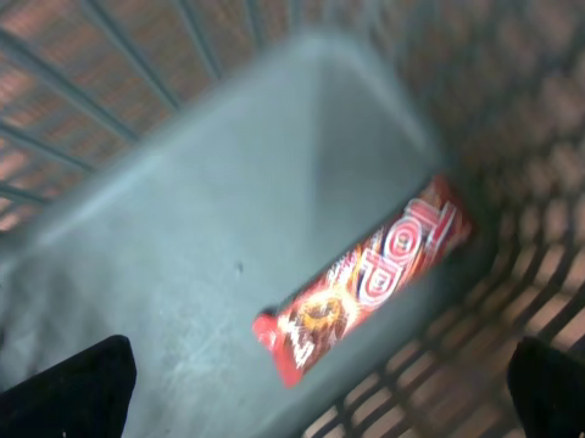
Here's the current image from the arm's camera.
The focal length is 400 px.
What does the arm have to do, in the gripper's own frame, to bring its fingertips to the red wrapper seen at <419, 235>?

right: 73 millimeters / down: 63 millimeters / forward: 179 millimeters

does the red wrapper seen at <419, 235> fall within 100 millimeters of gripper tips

no

